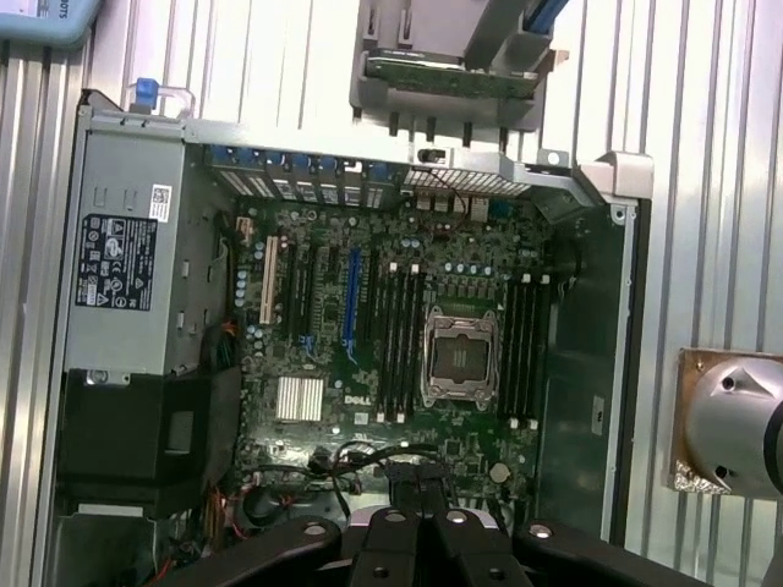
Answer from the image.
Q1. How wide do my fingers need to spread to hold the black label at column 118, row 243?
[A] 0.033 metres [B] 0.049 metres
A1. [B] 0.049 metres

